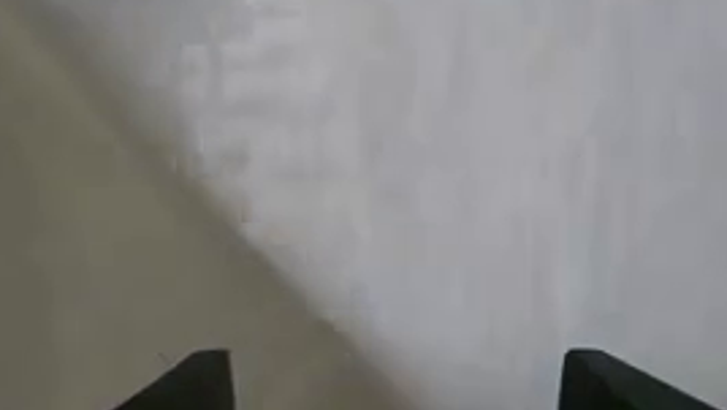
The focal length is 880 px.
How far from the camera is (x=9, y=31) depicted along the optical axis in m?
0.199

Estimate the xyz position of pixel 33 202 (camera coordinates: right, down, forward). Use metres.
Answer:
(-0.073, -0.001, 0.189)

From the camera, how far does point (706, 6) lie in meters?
0.179

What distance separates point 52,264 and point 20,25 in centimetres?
5.7

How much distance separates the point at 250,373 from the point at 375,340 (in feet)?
0.084

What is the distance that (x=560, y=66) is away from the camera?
180 mm

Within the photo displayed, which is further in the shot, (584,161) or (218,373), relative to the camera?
(584,161)

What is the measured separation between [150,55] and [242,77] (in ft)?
0.074

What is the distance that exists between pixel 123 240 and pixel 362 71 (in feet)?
0.202

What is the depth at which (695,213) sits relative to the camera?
0.168 meters

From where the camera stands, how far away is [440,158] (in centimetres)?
17.8

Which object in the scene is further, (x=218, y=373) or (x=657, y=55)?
(x=657, y=55)

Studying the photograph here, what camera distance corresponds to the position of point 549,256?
0.558 ft

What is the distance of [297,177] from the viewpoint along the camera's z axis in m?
0.181

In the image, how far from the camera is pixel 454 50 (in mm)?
184

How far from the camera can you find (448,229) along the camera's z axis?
174 mm

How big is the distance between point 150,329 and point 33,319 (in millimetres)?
27

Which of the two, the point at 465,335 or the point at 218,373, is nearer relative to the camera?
the point at 218,373

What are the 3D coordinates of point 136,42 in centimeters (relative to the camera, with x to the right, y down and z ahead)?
(-5.1, -3.6, 19.6)

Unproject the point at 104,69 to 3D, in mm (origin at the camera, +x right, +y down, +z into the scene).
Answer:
(-58, -30, 195)

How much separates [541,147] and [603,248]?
2.3 centimetres
